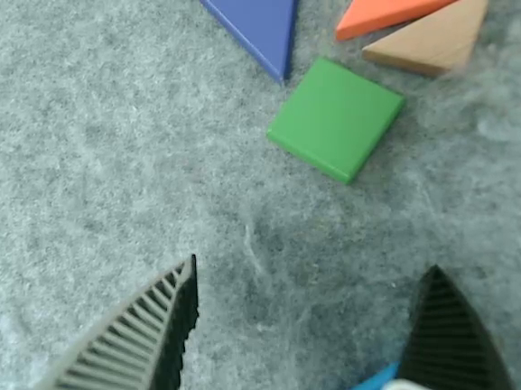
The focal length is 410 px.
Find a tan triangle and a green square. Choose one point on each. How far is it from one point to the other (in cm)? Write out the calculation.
Tan triangle: at (435, 45), depth ≈ 14.0 cm
Green square: at (332, 121), depth ≈ 14.3 cm
Difference in the image plane ≈ 4.3 cm
Depth difference = 14.3 - 14.0 = 0.3 cm
Straight-line distance = √(difference in the image plane² + depth difference²) = √(4.3² + 0.3²) = 4.3 cm
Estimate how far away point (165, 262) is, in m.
0.160
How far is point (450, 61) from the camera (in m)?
0.138
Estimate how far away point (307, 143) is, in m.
0.144
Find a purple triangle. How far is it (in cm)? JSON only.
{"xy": [260, 23], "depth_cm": 15.7}
